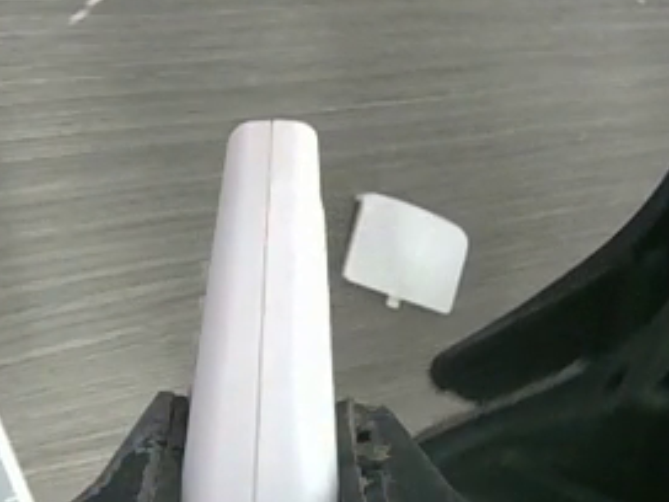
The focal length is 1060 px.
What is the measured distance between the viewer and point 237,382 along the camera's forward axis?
12.1cm

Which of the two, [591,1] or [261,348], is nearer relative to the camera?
[261,348]

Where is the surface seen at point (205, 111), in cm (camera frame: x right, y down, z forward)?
(-4.5, -4.8, 37.0)

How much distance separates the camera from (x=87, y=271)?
1.123 feet

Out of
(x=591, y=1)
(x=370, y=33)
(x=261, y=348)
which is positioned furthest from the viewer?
(x=591, y=1)

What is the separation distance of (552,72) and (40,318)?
24.1cm

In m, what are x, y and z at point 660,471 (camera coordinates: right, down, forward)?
(0.079, 0.054, 0.260)

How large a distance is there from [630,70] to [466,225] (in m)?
0.12

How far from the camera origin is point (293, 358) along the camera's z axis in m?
0.13

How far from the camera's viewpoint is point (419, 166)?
41.4 cm

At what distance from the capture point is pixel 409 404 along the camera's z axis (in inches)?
15.76

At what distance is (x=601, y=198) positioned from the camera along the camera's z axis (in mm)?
461

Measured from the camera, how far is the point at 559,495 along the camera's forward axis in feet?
0.91

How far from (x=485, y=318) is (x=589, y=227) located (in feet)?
0.23

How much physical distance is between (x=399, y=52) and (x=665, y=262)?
6.16 inches

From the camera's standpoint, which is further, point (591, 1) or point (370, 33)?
point (591, 1)

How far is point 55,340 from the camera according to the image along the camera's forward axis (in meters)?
0.33

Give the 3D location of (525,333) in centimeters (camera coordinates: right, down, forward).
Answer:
(5.7, 2.5, 32.1)

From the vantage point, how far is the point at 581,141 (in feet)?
1.50

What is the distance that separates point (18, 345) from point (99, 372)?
2.8cm

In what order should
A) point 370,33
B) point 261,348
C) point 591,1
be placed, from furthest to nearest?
point 591,1
point 370,33
point 261,348

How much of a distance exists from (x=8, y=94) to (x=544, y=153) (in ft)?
0.73
